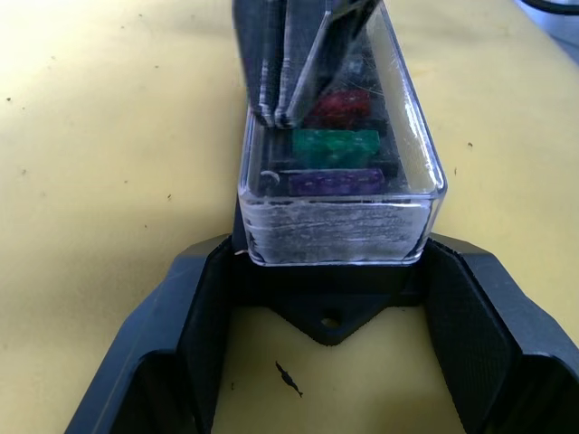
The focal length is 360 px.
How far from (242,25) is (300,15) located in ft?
0.041

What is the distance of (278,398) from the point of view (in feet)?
0.275

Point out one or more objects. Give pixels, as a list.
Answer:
- clear cover (339, 181)

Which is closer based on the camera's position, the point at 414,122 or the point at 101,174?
the point at 414,122

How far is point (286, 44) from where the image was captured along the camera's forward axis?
7.6 centimetres

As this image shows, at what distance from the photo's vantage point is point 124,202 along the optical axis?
0.366ft

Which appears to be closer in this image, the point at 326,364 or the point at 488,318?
the point at 488,318

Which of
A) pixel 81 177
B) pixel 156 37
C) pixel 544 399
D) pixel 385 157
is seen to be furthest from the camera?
pixel 156 37

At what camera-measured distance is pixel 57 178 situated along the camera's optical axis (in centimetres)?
11.7

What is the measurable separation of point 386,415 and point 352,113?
72 millimetres

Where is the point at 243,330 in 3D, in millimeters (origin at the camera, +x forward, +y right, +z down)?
(87, -11, 28)

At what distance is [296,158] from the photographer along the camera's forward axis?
7.8cm

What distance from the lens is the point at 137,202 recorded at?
0.366 feet

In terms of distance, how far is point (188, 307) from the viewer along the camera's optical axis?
6.2cm

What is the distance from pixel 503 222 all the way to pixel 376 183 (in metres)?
0.065

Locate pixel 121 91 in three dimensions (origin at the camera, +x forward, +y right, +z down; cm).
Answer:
(14.8, -7.0, -5.2)

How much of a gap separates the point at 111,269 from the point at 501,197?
0.124 m

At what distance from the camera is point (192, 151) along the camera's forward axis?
0.126m
